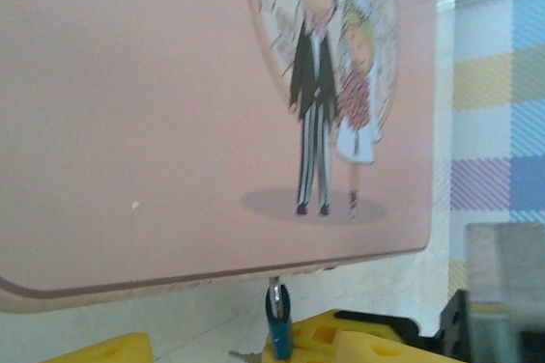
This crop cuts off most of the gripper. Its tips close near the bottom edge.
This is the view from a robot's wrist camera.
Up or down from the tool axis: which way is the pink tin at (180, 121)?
Up.

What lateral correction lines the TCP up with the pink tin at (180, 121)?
0.6 in left.

